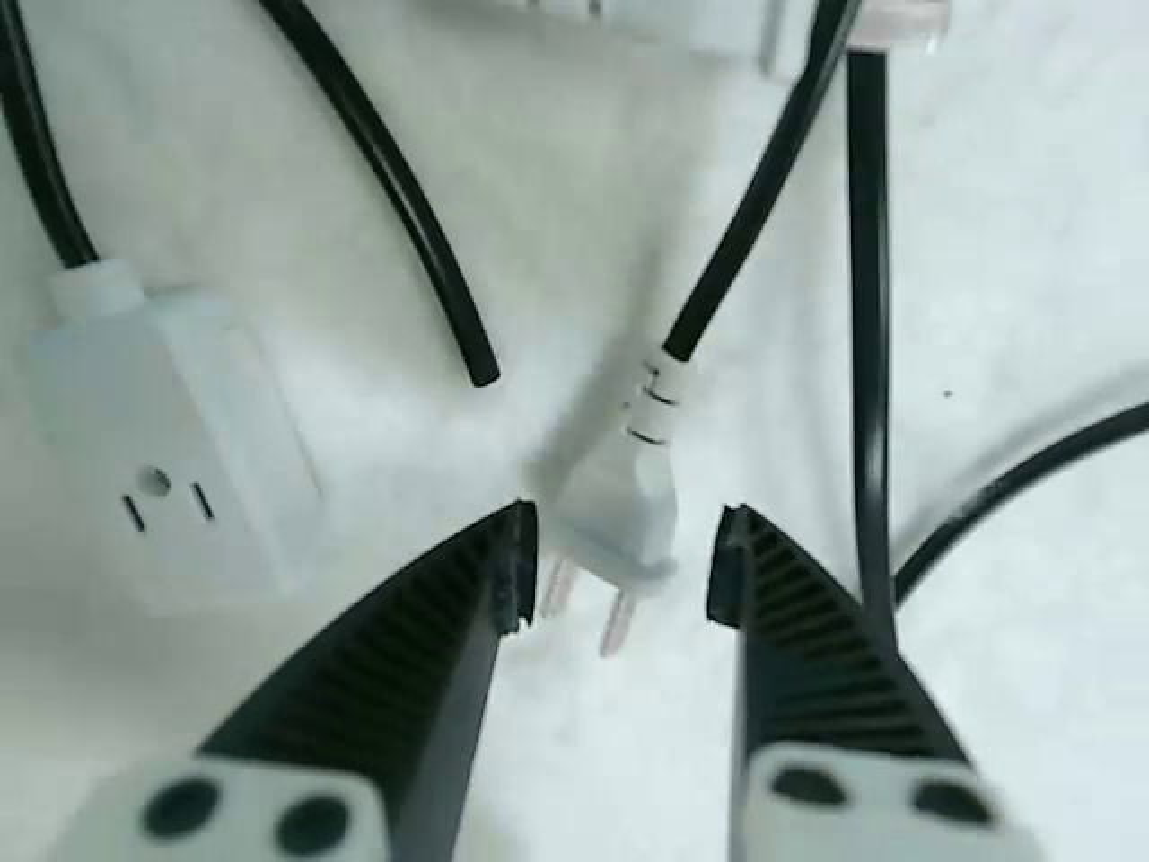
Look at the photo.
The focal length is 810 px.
> Whats the length of the white outlet socket
5.6cm
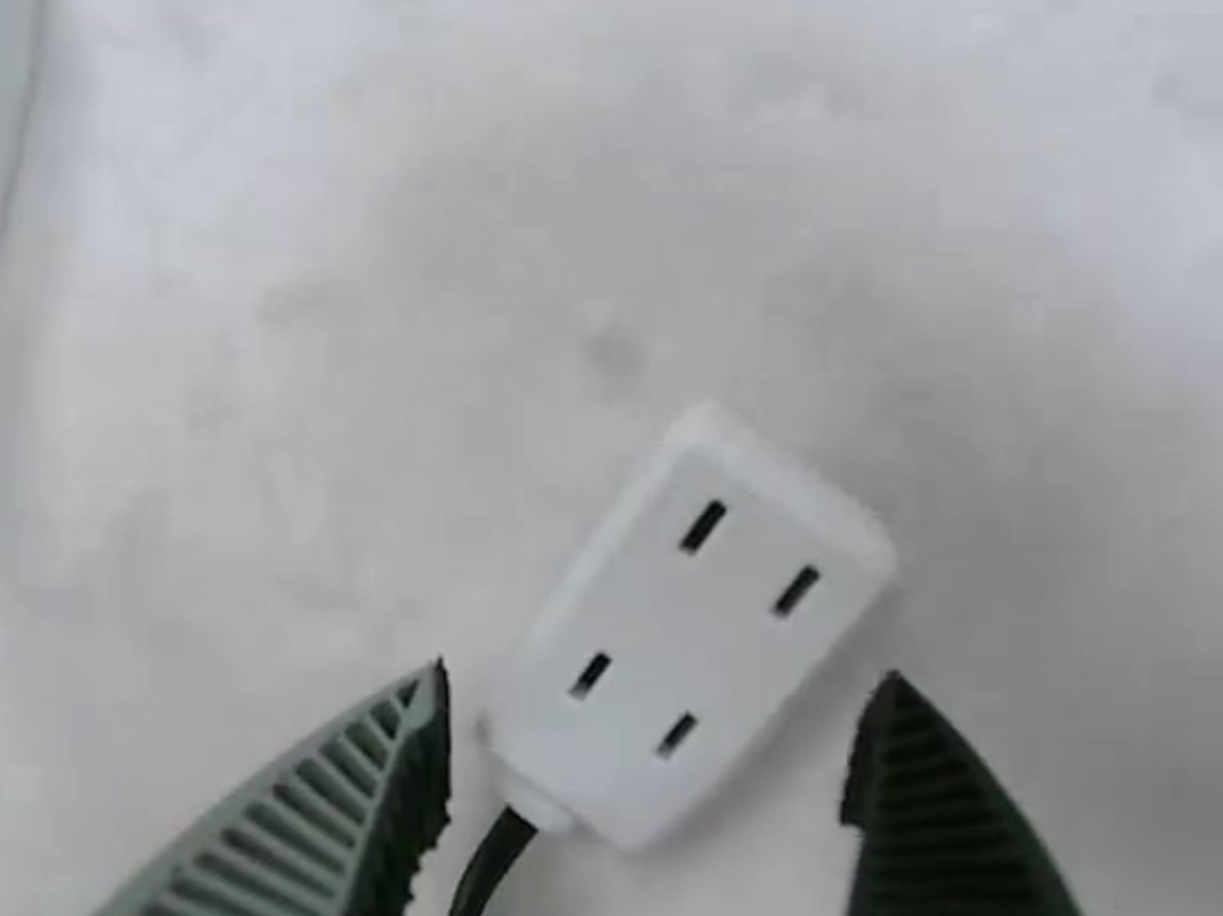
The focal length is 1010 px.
> Whats the length of the white socket block
6.3cm
